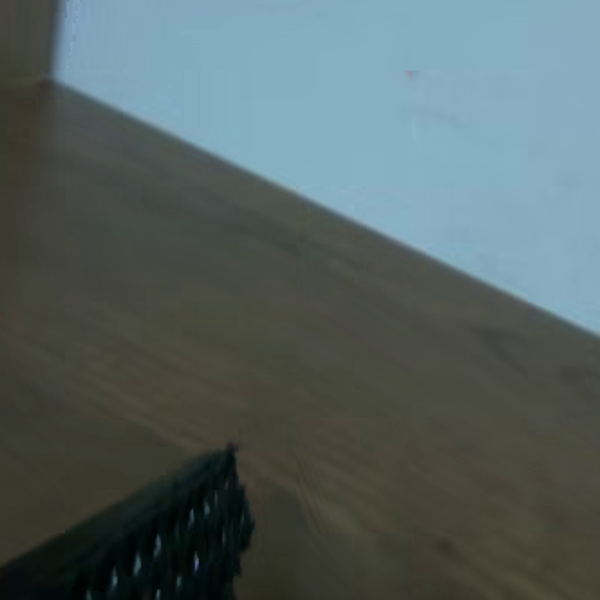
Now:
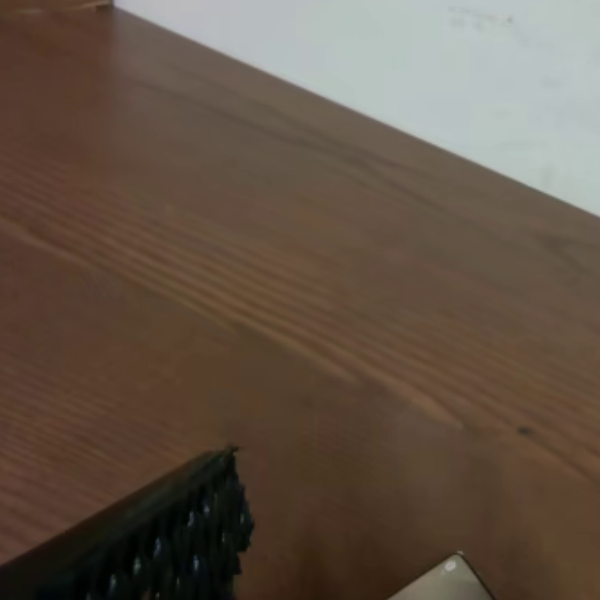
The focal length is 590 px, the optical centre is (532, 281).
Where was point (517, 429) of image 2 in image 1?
[434, 543]
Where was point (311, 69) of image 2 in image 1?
[255, 154]
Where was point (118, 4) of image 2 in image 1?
[59, 79]
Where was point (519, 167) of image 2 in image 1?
[459, 257]
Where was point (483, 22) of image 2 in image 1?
[428, 120]
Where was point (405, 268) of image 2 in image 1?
[331, 364]
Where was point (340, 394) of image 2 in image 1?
hidden
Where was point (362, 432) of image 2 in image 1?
[263, 552]
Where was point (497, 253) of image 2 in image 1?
[430, 348]
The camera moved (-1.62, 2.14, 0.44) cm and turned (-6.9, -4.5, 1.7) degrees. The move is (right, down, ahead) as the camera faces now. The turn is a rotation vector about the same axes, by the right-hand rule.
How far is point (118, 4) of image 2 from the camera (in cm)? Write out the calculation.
Match in image 1: (59, 79)
Lens distortion: too large to triangulate
Depth by eye: about 59.0 cm
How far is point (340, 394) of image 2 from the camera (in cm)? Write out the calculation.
Match in image 1: hidden, so can't triangulate
Depth by eye: about 31.1 cm
